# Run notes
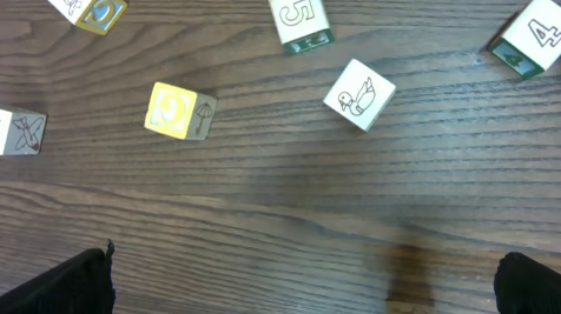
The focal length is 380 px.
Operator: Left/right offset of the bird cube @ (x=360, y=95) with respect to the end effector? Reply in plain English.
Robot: Maybe 1.0 inches to the right.
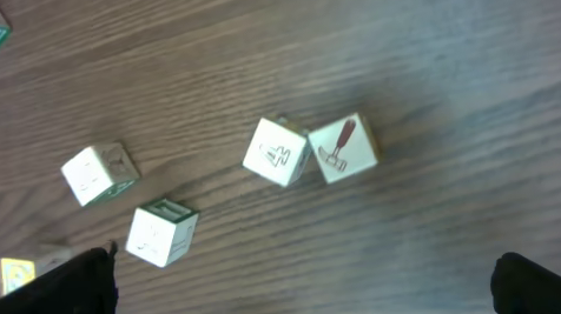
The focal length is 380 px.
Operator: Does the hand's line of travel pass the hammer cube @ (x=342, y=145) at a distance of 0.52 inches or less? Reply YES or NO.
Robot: NO
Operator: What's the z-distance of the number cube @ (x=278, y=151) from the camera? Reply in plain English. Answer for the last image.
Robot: I'd estimate 8.5 inches.
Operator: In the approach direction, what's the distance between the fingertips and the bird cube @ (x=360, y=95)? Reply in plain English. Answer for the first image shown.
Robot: 5.2 inches along the approach axis.
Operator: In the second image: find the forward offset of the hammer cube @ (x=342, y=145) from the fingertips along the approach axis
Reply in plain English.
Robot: That'd be 4.5 inches.
